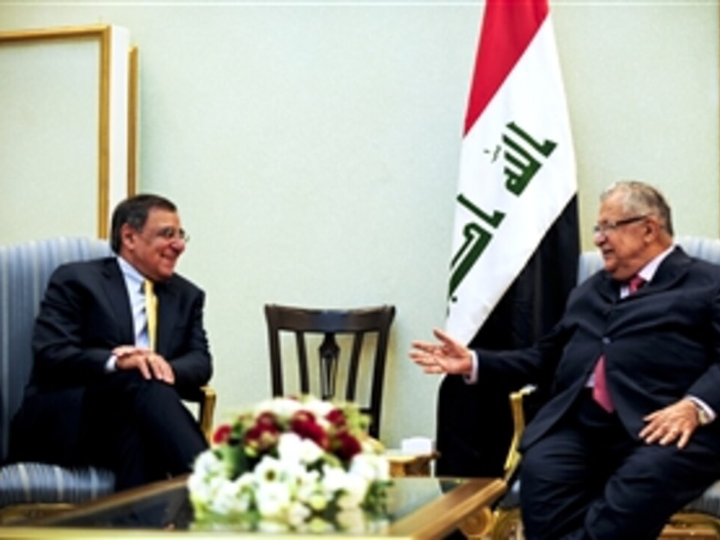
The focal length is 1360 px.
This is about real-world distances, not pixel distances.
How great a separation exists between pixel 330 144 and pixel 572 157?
105 cm

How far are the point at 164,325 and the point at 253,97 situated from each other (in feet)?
5.22

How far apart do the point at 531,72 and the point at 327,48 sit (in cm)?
91

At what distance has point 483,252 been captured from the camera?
16.5 ft

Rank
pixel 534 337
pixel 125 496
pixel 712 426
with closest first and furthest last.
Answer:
1. pixel 125 496
2. pixel 712 426
3. pixel 534 337

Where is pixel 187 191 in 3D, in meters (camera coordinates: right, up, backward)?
(-0.72, 0.32, -5.66)

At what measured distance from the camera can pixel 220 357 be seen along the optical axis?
18.5 feet

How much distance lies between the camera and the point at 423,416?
5.42 metres

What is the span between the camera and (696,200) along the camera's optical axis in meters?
5.18

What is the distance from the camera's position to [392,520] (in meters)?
2.51

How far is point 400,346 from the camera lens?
5.42 m

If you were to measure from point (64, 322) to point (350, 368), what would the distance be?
143cm

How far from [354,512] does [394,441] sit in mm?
2886

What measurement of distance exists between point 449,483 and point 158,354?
1301mm

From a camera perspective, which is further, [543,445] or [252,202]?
[252,202]

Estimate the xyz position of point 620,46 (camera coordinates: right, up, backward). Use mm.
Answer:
(1007, 863, -5250)

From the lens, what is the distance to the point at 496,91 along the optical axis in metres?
5.12

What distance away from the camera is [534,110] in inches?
199

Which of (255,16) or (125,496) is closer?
(125,496)

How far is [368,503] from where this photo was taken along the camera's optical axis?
259 cm

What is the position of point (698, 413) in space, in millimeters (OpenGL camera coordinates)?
(915, -389, -3675)

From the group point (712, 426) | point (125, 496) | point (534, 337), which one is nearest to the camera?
point (125, 496)
